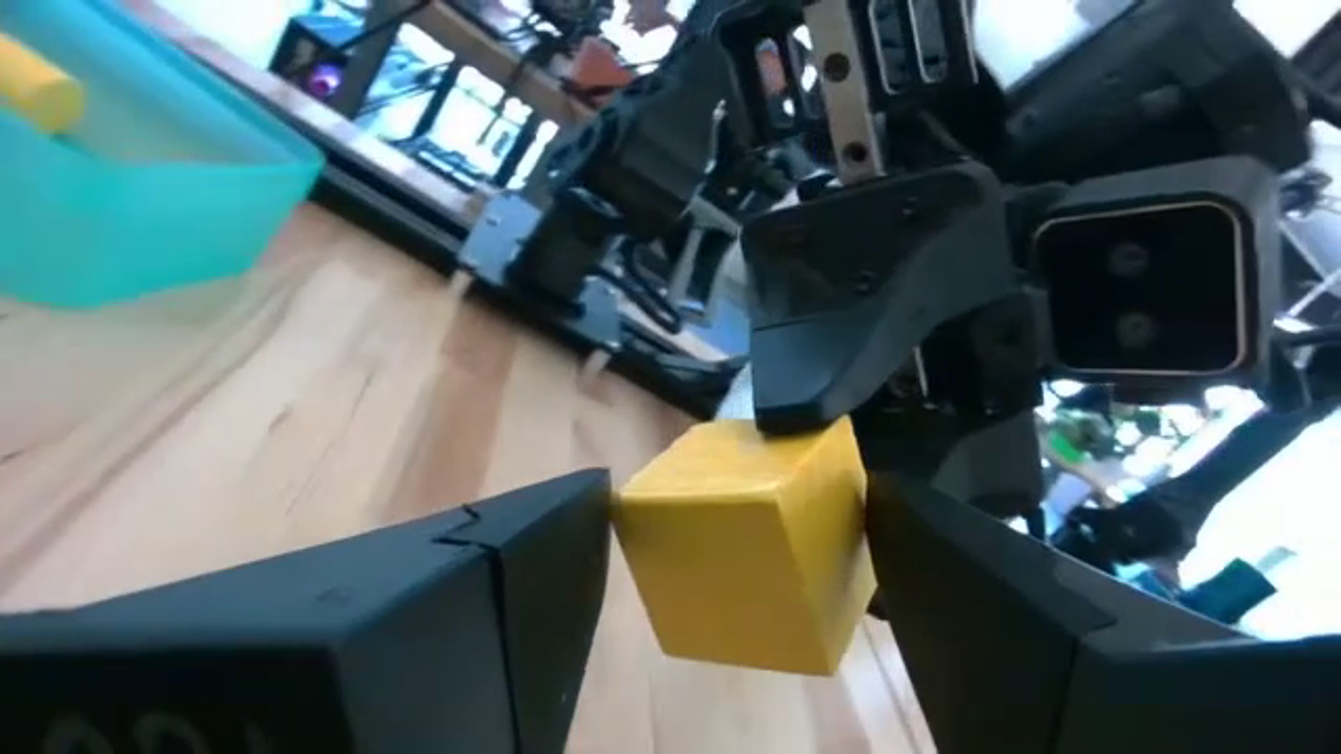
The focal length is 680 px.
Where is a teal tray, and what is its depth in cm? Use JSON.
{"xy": [151, 200], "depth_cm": 23.7}
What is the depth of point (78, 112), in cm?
31.2
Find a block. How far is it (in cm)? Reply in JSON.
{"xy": [742, 509], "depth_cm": 9.5}
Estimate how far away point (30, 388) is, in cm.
21.4
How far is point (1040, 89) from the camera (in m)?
0.223
